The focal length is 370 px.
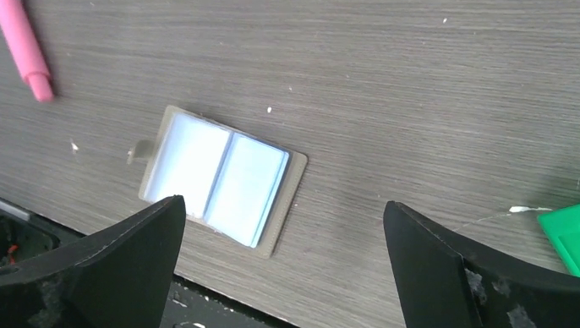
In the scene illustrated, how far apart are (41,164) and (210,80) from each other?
28.3 cm

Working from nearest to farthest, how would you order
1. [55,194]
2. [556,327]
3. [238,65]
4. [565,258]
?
1. [556,327]
2. [565,258]
3. [238,65]
4. [55,194]

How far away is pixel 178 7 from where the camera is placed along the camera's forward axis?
1.364 feet

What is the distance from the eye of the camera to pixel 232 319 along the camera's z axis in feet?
1.173

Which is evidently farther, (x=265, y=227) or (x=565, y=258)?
(x=265, y=227)

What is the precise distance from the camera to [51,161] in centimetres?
47.8

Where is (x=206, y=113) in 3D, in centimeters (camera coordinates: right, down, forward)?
(-8.9, -5.3, 38.9)

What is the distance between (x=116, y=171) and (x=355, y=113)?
290mm

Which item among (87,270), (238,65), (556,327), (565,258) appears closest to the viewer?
(556,327)

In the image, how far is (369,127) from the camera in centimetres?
32.2

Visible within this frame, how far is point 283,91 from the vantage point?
1.170 feet

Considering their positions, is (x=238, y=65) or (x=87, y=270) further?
(x=238, y=65)

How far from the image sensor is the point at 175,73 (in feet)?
1.343

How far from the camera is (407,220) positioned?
0.400ft

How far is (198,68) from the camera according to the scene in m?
0.398

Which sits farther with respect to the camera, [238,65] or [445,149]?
[238,65]

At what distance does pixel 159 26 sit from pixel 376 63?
0.260 meters

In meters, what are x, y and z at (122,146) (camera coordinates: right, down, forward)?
(-0.199, -0.021, 0.431)

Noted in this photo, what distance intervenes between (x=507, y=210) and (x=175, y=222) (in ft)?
0.821

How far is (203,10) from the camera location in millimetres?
402

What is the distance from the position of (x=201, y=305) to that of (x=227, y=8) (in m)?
0.312

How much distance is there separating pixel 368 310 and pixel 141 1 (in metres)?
0.424

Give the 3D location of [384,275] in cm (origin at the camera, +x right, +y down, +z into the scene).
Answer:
(7.9, 9.4, 30.7)
